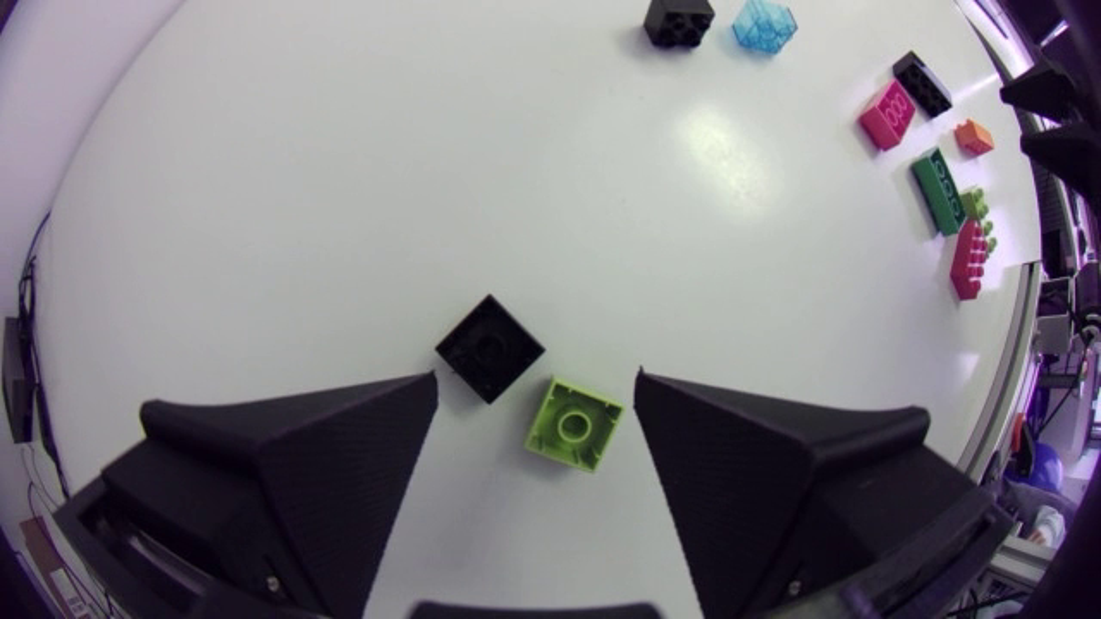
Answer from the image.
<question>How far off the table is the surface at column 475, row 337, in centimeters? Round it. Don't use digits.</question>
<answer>Two centimetres.</answer>
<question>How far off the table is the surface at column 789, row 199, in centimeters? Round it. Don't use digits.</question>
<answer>Zero centimetres.</answer>
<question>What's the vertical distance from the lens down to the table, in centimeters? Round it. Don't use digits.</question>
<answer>Seventeen centimetres.</answer>
